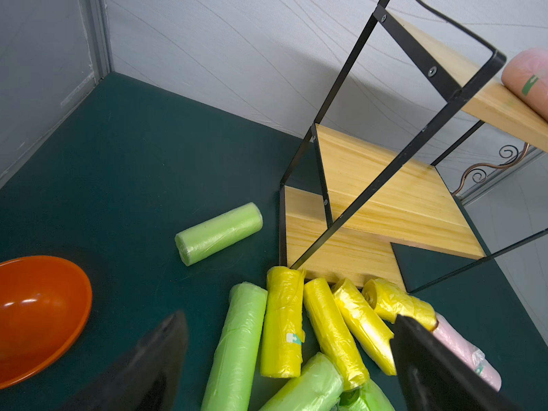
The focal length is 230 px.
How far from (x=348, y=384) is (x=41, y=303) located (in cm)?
37.3

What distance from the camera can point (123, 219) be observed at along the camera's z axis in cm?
37.5

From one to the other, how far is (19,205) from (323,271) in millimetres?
461

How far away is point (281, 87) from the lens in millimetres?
582

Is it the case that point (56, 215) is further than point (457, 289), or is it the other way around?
point (457, 289)

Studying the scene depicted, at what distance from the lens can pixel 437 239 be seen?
325 millimetres

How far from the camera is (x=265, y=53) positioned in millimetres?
530

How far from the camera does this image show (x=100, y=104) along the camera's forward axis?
0.487m

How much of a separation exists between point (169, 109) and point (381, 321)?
593mm

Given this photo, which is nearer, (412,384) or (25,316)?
(412,384)

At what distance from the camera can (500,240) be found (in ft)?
2.251

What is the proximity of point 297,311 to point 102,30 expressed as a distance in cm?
64.0

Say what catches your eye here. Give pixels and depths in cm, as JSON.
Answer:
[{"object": "orange bowl", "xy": [18, 320], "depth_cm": 26.4}]

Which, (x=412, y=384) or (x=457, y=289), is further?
(x=457, y=289)

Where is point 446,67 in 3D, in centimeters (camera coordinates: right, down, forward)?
(13.1, -9.7, 16.2)

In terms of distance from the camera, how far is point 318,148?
35.5cm

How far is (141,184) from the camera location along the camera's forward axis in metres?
0.418

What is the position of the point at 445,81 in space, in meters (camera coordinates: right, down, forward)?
(0.124, -0.084, 0.155)
